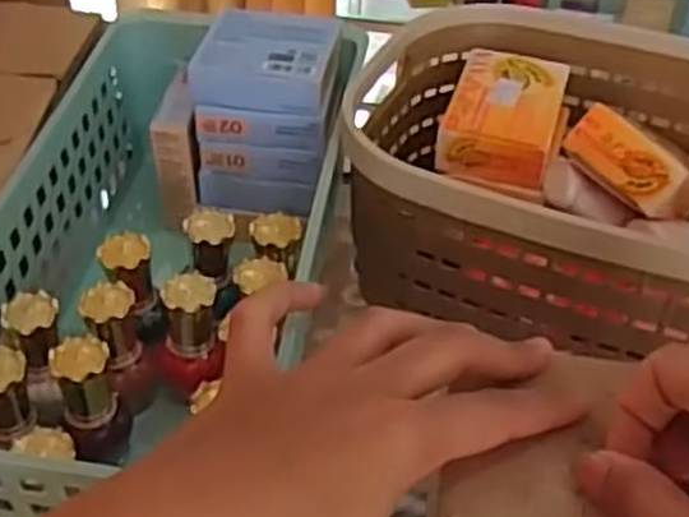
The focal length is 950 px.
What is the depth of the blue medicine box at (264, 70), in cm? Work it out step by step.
Endpoints: (188, 64), (334, 63)
Actual size ≈ 7.1 cm
Size in pixels = √((334 - 188)² + (64 - 63)²) = 146 px
Depth = focal length · actual size / size in pixels = 950 · 7.1 / 146 = 46.2 cm
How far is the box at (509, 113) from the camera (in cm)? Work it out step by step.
Endpoints: (513, 53), (485, 185)
Actual size ≈ 6.6 cm
Size in pixels = √((513 - 485)² + (185 - 53)²) = 135 px
Depth = focal length · actual size / size in pixels = 950 · 6.6 / 135 = 46.4 cm
